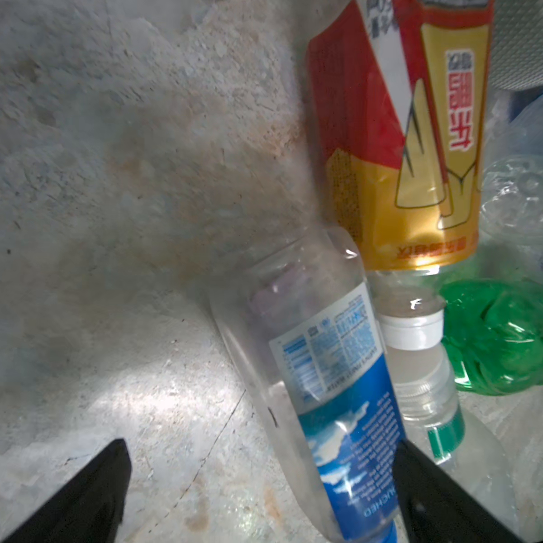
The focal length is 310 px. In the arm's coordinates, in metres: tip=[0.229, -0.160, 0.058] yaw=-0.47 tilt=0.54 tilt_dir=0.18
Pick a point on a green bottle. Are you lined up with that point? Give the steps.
Green bottle: at (522, 329)
Where the gripper would land: (208, 380)
Error right in the picture ~ 0.147 m
Error up in the picture ~ 0.018 m
Picture right, in the arm's axes = (cos(yaw), sin(yaw)) = (cos(-0.47), sin(-0.47)) = (0.892, -0.453)
Picture up, in the arm's axes = (-sin(yaw), cos(yaw)) = (0.453, 0.892)
Move = error right * picture right + error up * picture up = 0.147 * (0.892, -0.453) + 0.018 * (0.453, 0.892) = (0.139, -0.051) m
New position = tip + move = (0.229, -0.160) + (0.139, -0.051) = (0.368, -0.211) m
Length of the move = sqrt(0.139**2 + (-0.051)**2) = 0.148 m
Lined up (within 0.02 m)? 0.148 >= 0.02, so no
